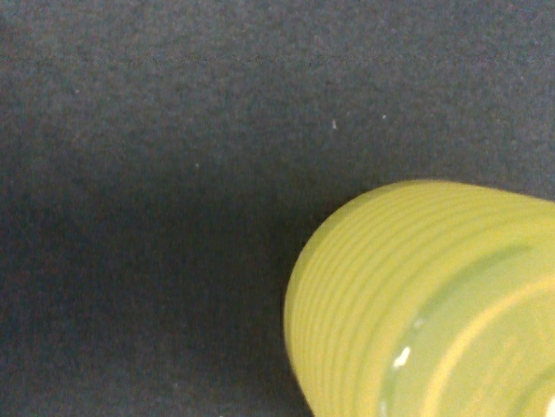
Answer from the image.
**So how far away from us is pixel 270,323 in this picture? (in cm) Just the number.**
15.5

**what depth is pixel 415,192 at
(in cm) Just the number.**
12.7

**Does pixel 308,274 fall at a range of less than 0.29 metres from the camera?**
yes

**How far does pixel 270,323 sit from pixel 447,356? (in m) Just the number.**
0.086

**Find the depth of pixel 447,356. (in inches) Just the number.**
2.9

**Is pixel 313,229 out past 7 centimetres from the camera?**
yes

